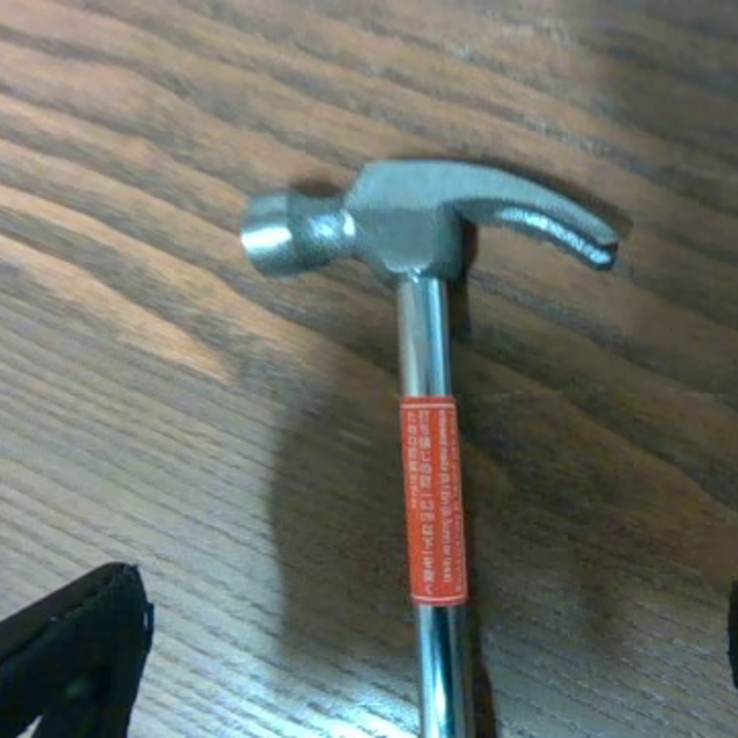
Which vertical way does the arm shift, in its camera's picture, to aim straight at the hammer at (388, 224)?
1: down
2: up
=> 2: up
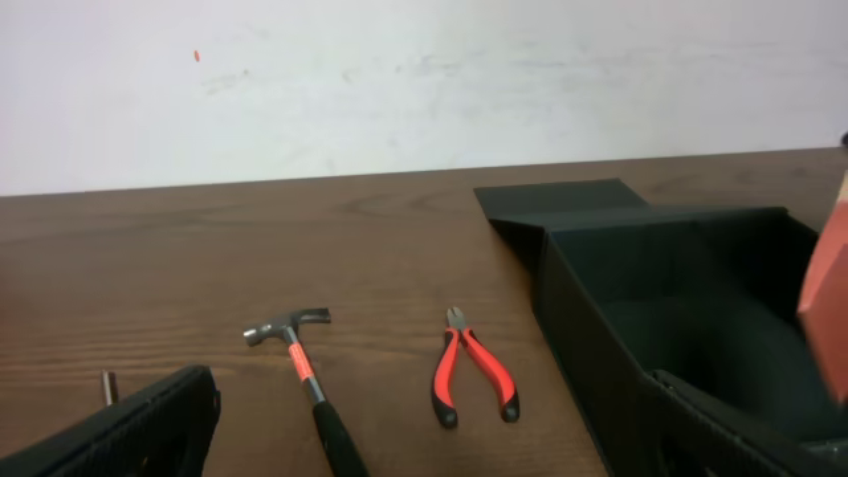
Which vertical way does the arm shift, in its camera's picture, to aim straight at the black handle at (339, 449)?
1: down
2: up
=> 1: down
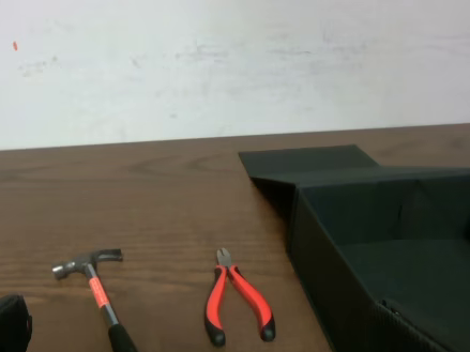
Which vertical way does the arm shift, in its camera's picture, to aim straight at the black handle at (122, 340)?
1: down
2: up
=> 1: down
